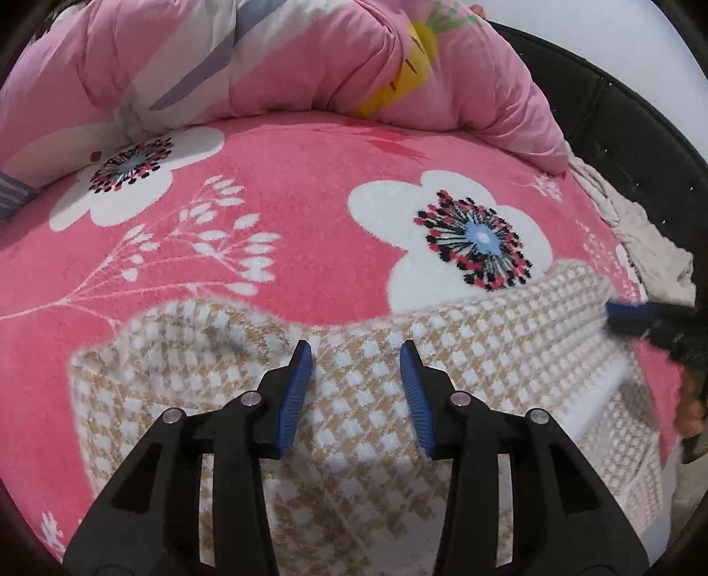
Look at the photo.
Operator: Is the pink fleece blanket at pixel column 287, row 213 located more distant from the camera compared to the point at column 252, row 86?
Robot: no
